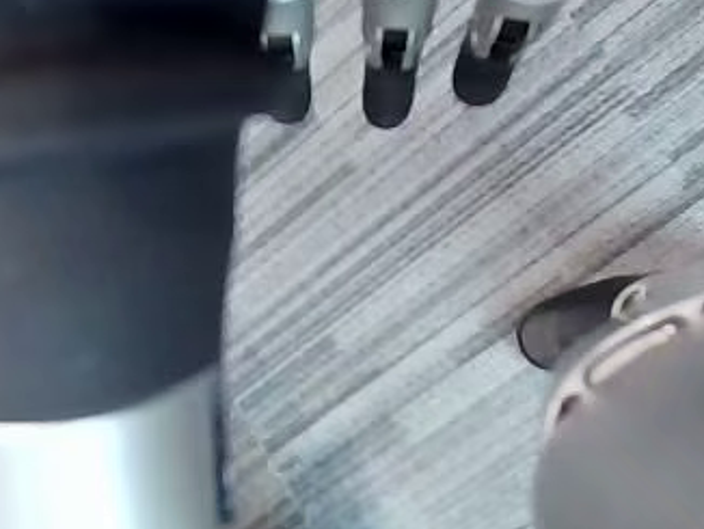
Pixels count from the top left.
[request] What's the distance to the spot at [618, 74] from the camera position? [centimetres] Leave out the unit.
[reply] 56.8
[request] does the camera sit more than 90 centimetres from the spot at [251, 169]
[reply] No.
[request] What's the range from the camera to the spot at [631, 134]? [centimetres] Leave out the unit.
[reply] 56.0
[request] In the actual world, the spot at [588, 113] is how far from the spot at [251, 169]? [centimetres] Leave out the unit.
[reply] 30.9
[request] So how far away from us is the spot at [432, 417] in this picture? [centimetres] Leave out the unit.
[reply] 57.6
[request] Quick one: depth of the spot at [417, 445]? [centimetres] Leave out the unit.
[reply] 57.7
